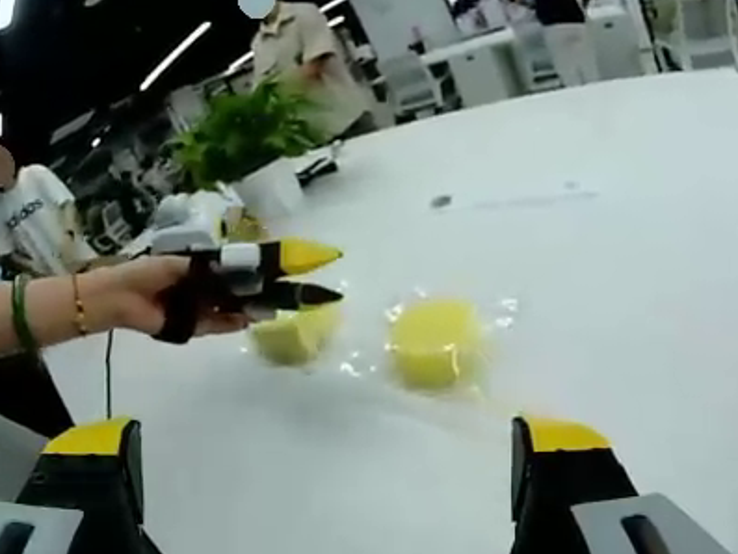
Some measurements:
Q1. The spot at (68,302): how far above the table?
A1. around 8.1 inches

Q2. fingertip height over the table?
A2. around 6.2 inches

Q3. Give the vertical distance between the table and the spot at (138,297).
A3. around 6.8 inches

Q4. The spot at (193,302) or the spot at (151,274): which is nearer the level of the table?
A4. the spot at (193,302)

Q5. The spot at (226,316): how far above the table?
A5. around 4.2 inches

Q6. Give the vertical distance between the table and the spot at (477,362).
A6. around 0.0 inches

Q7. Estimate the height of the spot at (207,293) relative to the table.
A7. around 5.4 inches

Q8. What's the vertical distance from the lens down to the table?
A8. around 10.2 inches

